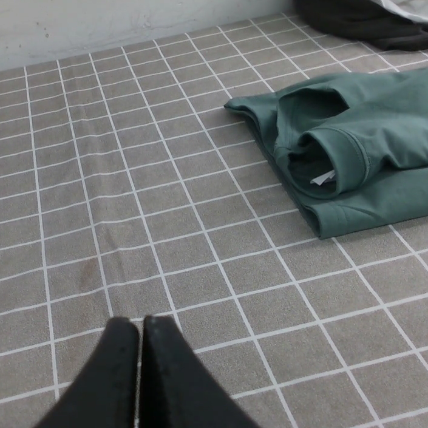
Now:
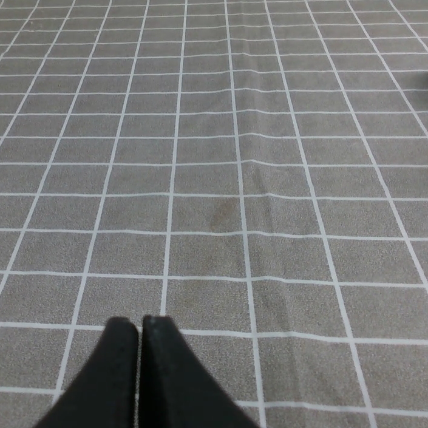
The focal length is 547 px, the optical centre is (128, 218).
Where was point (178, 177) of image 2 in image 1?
[48, 250]
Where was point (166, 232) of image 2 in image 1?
[46, 302]
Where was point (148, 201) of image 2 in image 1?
[27, 278]
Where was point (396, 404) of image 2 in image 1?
hidden
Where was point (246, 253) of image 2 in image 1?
[108, 304]
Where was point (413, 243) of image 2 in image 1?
[223, 264]
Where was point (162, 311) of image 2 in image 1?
[54, 369]
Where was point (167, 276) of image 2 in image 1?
[53, 340]
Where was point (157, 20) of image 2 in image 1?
[4, 98]
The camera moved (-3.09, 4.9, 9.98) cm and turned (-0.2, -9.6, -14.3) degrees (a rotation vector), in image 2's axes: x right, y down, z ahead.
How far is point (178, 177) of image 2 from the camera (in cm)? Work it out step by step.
Same point in image 1: (48, 250)
Lens distortion: small
Without the rotation = (48, 250) rotated by (0.2, 9.6, 14.3) degrees = (134, 239)
Shift in y = 239 - 177 = 62 px
Pixels from centre = 239 - 218 = 21 px
Depth = (focal length * move down - pixels from centre * move ahead) / shift = (547 * 4.9 - 21 * 9.98) / 62 = (2680.3 - 209.58) / 62 = 2470.72 / 62 = 39.9 cm
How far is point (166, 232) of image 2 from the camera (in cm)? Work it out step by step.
Same point in image 1: (46, 302)
Lens distortion: small
Without the rotation = (46, 302) rotated by (0.2, 9.6, 14.3) degrees = (120, 288)
Shift in y = 288 - 232 = 56 px
Pixels from centre = 288 - 218 = 70 px
Depth = (focal length * move down - pixels from centre * move ahead) / shift = (547 * 4.9 - 70 * 9.98) / 56 = (2680.3 - 698.6) / 56 = 1981.7 / 56 = 35.4 cm
